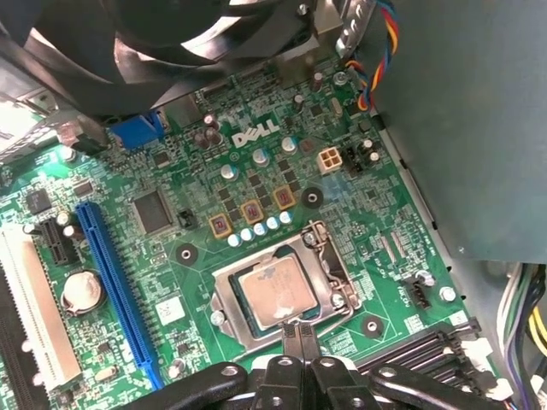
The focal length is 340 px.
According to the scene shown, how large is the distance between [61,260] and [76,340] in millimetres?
45

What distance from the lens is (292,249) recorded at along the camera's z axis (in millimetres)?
180

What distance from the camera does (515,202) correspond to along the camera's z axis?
0.12 meters

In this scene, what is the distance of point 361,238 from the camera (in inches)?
7.26

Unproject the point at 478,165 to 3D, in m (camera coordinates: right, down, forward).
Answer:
(0.083, -0.018, 0.136)

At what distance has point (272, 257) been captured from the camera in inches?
7.01

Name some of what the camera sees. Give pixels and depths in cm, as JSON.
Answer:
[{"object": "cpu", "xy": [276, 293], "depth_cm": 17.6}]

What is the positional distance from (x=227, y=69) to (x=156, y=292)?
0.12m

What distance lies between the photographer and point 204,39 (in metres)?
0.14

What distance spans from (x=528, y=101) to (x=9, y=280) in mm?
233

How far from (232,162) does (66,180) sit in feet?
0.31

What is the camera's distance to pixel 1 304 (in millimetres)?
175

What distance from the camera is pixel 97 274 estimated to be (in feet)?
0.59

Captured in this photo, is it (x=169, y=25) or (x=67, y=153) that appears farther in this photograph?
(x=67, y=153)

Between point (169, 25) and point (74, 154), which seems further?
point (74, 154)

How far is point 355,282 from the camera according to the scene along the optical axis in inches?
7.17

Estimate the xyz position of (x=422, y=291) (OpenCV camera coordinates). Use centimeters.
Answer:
(7.6, 4.2, 17.1)

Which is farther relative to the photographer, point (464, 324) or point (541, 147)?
point (464, 324)
